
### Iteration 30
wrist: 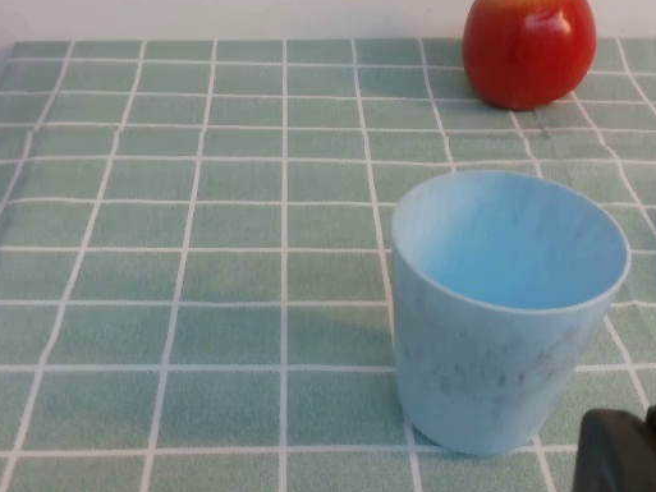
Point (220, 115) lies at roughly 0.498 metres from the camera.
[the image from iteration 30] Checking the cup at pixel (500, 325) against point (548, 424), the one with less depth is the cup at pixel (500, 325).
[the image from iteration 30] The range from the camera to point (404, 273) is 0.257 metres.

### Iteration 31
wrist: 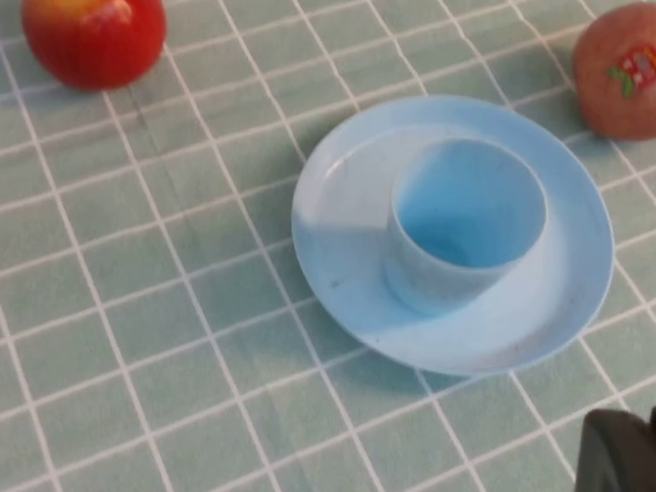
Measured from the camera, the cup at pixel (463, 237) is 0.446 metres away.
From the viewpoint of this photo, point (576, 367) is 0.439 metres away.
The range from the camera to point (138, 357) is 0.428 metres.
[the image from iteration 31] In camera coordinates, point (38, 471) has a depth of 0.395 metres.
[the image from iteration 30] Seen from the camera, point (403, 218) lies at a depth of 0.280 metres.
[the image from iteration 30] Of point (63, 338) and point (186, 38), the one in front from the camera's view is point (63, 338).
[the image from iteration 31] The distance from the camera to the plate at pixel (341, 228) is 0.458 metres.
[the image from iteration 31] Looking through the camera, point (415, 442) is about 0.413 metres away.
